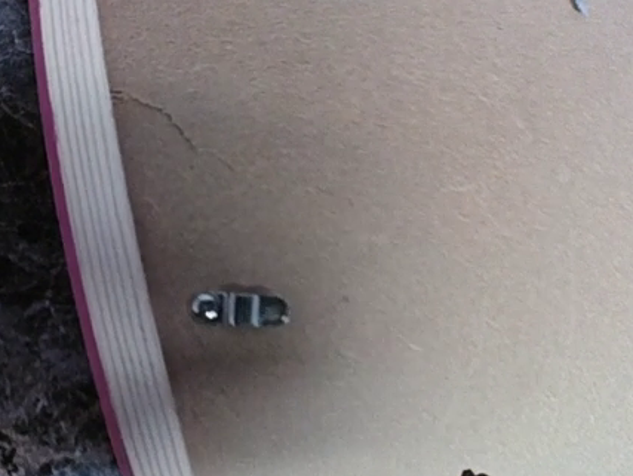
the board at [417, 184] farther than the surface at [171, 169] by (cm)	3.8
